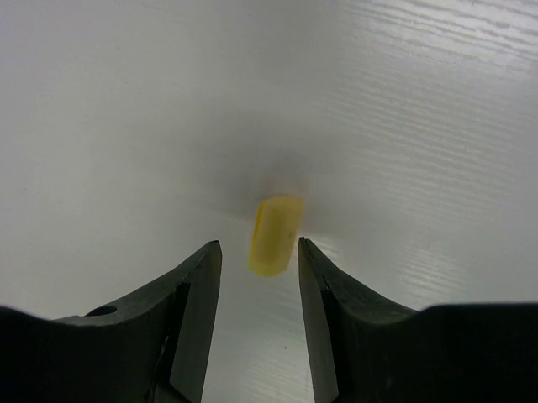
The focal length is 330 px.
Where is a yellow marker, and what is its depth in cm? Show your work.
Location: (279, 214)
Opposite edges: (264, 275), (283, 196)
Span in pixels = sqrt((283 - 264)^2 + (275 - 196)^2) = 81 px
Actual span ≈ 4.3 cm
Distance = focal length * actual span / span in pixels = 330 * 4.3 / 81 = 17.5 cm
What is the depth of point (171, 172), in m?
0.183
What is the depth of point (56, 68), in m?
0.178
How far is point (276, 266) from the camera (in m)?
0.172
